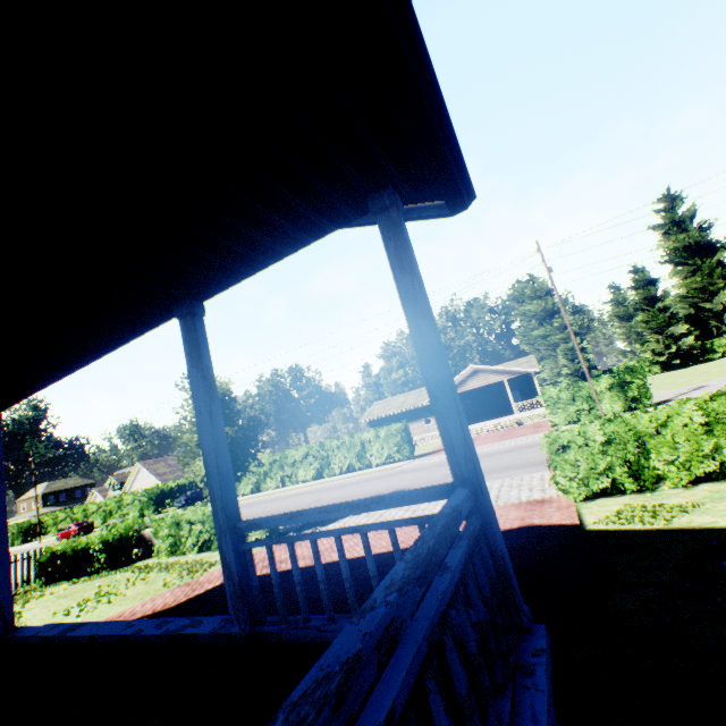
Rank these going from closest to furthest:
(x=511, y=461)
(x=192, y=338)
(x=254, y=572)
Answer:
(x=254, y=572), (x=192, y=338), (x=511, y=461)

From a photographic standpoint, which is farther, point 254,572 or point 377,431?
point 377,431

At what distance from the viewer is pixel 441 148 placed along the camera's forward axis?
2543mm

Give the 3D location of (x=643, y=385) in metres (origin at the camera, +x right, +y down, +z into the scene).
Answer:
(17.62, 1.39, 22.78)

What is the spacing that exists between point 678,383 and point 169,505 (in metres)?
63.0

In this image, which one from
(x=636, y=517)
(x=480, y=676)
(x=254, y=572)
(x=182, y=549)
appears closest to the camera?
(x=480, y=676)

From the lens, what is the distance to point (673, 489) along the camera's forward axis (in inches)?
332

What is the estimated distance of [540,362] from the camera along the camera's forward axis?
2928 inches

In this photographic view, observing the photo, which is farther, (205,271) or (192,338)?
(192,338)

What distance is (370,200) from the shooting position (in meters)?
3.07

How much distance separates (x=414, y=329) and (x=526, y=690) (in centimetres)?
226

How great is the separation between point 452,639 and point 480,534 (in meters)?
1.04

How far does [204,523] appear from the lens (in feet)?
51.7

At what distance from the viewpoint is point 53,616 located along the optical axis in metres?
9.02

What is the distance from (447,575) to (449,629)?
21cm

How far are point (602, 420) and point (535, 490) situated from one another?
118 inches

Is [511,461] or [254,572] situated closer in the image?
[254,572]

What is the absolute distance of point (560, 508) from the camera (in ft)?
28.7

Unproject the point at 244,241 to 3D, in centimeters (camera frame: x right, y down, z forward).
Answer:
(-105, -108, 322)

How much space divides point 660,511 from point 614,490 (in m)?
1.89

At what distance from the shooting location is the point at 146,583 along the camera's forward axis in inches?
418

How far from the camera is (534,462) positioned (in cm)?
1553

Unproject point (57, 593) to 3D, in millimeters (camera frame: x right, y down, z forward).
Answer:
(-8955, 6762, 10633)
